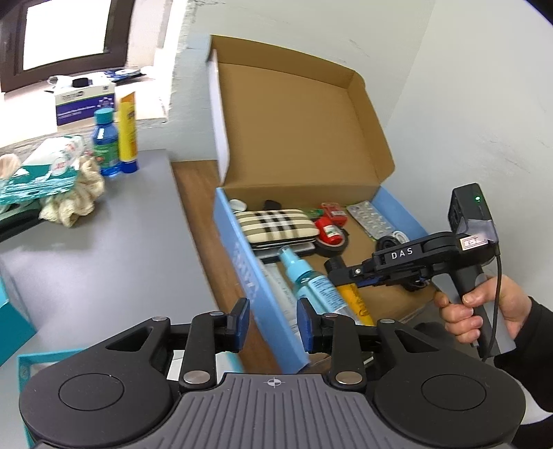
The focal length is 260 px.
What is the true 3D distance from pixel (61, 258) to the grey tabletop @ (103, 255)?
A. 54 millimetres
B. 187 millimetres
C. 101 millimetres
A
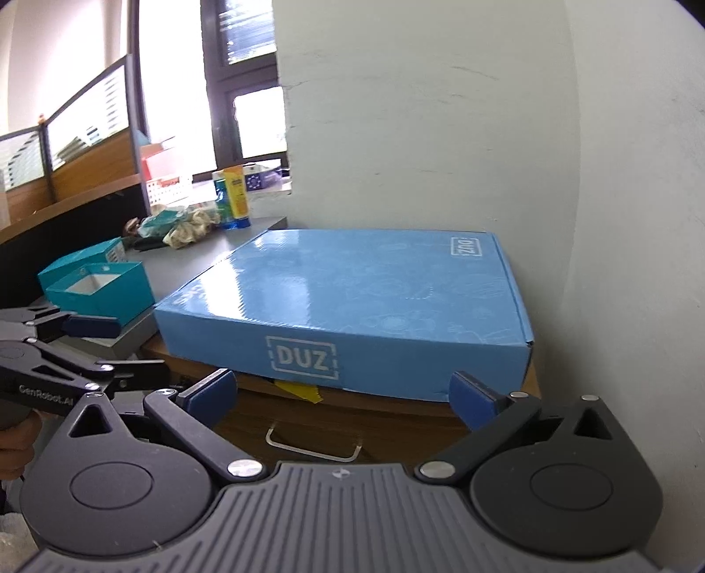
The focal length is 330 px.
What is the true 3D distance from pixel (277, 309) to the metal handle @ (313, 453)?
A. 153 millimetres
B. 70 millimetres
A
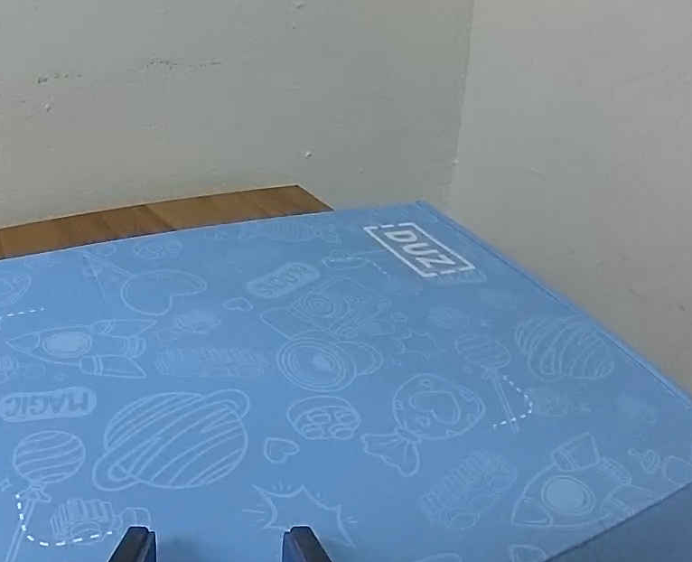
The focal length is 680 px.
What is the true 3D distance from pixel (636, 525) to the large flat blue cardboard box @ (274, 406)?
A. 627 millimetres
B. 130 millimetres
C. 286 millimetres
B
